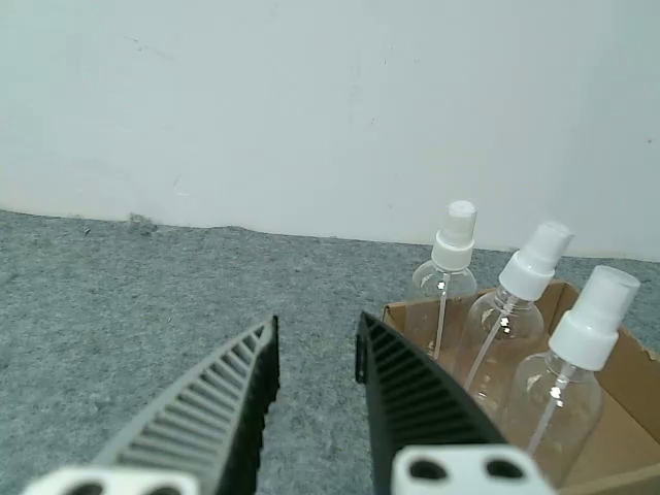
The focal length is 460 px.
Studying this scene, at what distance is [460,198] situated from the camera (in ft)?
1.990

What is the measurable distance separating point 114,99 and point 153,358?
1.077 feet

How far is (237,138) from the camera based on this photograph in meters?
0.582

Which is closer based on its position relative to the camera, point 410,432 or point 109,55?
point 410,432

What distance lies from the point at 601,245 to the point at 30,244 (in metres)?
0.726

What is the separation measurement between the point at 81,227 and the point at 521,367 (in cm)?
55.1

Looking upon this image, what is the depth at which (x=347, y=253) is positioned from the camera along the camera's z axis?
586 mm

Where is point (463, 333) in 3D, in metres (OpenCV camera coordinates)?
(0.096, 0.059, 0.332)

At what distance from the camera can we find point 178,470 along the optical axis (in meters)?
0.078

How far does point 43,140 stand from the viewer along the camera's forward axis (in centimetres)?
59.8

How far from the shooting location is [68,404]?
37.8 centimetres

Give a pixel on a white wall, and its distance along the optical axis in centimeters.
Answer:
(309, 102), 55.0 centimeters

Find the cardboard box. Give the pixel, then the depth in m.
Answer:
(629,356), 0.400 m

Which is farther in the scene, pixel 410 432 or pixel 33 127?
pixel 33 127

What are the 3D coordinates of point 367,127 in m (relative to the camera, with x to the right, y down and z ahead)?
(0.047, -0.149, 0.562)

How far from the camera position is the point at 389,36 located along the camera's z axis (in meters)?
0.503

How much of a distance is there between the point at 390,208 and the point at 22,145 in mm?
486

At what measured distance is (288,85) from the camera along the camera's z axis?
0.541 meters

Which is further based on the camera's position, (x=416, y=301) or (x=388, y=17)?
(x=388, y=17)
